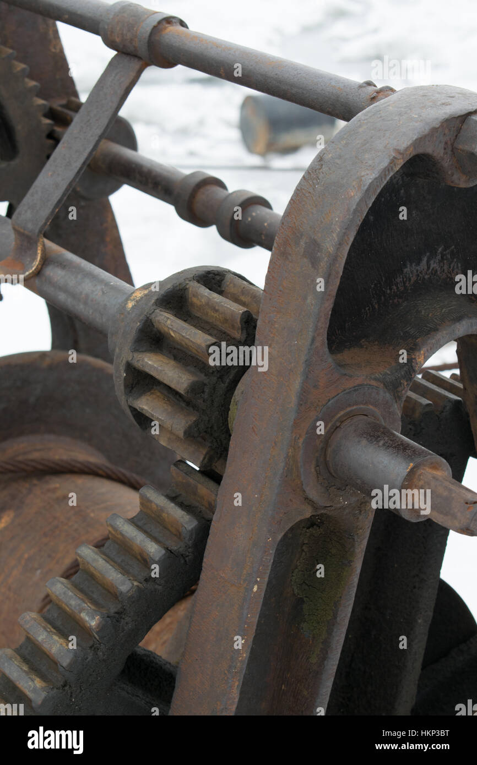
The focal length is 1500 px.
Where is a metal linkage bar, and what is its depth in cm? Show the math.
Position in the image: (70, 159)
Opposite edges: (7, 266), (130, 56)
Size in pixels = sqrt((130 - 7)^2 + (266 - 56)^2) = 243 px
Physical size: about 25.9 cm
Distance = focal length * physical size / size in pixels = 1500 * 25.9 / 243 = 159.9 cm
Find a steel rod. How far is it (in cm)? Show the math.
Position in the image: (168, 190)
Opposite edges: (96, 152), (275, 233)
Size in pixels = sqrt((275 - 96)^2 + (233 - 152)^2) = 196 px
Physical size: about 24.8 cm
Distance = focal length * physical size / size in pixels = 1500 * 24.8 / 196 = 189.8 cm
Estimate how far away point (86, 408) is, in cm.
197.6
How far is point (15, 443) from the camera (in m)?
1.906
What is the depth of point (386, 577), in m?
1.507
